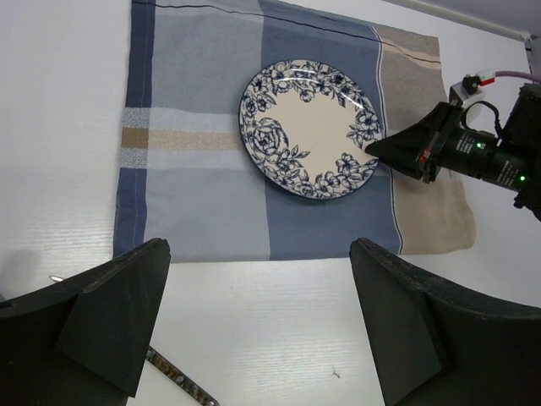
Point (171, 20) sits 446 millimeters from the camera.
The z-distance from the camera to point (258, 33) is 486 millimeters.
In the real scene, point (215, 366) and point (171, 20) are separated by 449 millimeters, point to point.
When point (454, 98) and point (215, 366) are compared by distance to the camera, the closer is point (215, 366).
In the real scene, point (35, 233) and point (258, 33) are separated by 392 millimeters, point to point.
The front-to-back separation from point (35, 233) back to point (183, 126) is 73 millimeters.
The estimated depth of point (61, 41) from the camera is 397 millimeters.
